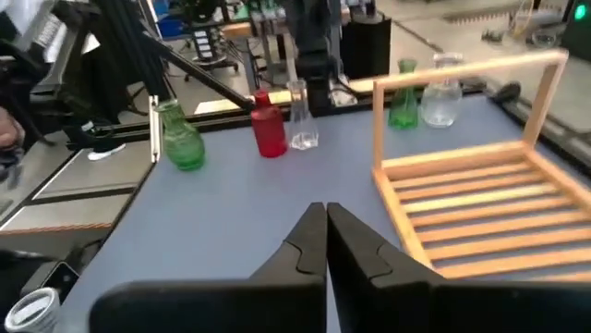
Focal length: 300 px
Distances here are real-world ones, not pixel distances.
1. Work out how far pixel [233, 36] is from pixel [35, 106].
Close to 1.37 m.
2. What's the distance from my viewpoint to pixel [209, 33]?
That's 2.17 m.
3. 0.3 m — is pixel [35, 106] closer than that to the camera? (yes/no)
no
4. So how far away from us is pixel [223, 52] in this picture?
It's 2.17 m away.
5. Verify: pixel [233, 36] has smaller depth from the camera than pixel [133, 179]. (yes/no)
yes
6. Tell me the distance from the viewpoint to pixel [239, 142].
I'd say 0.66 m.
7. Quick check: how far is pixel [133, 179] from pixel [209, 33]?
Best guess: 1.18 m.
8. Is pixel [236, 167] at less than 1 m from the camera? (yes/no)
yes
